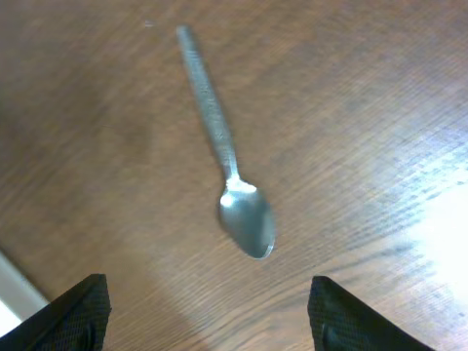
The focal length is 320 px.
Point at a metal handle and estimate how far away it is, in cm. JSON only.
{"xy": [213, 117], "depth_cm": 18.0}
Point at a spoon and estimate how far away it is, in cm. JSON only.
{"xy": [248, 220], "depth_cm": 19.3}
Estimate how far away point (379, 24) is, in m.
0.158
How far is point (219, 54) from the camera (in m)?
0.171
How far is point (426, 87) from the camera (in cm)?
16.3
